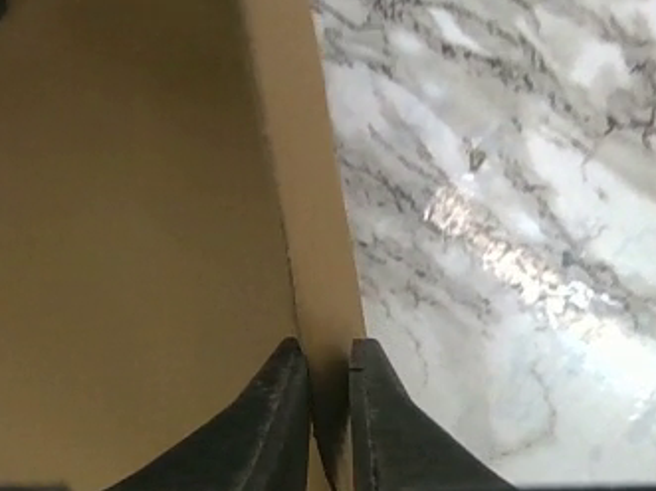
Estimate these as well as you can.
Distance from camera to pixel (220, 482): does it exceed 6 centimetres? Yep
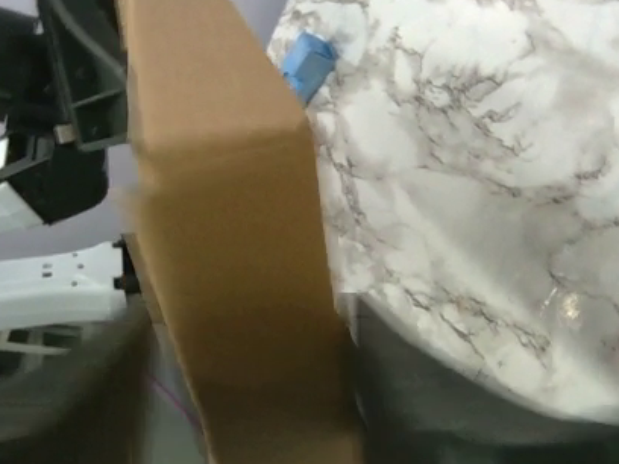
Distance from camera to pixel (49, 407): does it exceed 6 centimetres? Yep
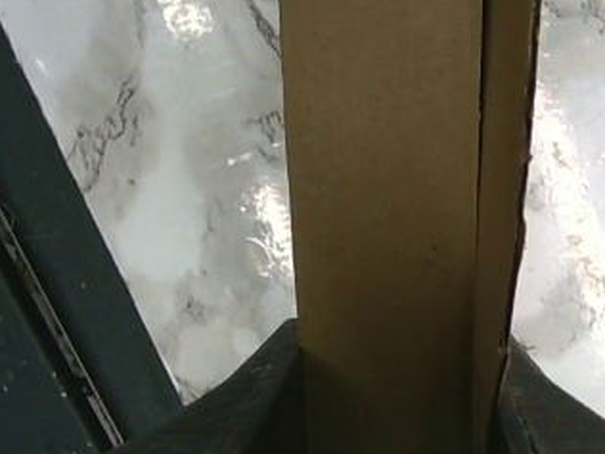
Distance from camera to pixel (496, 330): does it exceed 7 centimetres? Yep
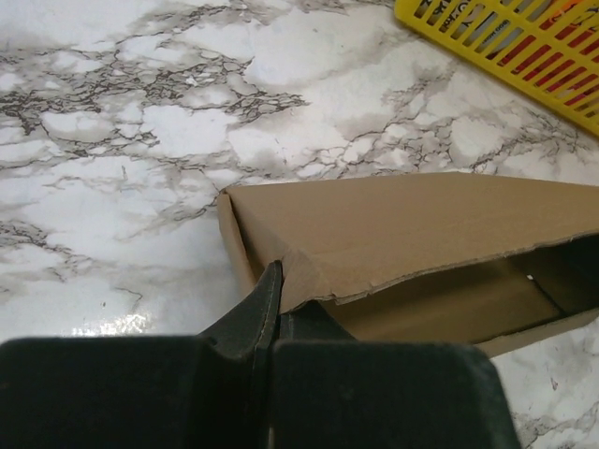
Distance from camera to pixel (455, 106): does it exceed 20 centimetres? Yep
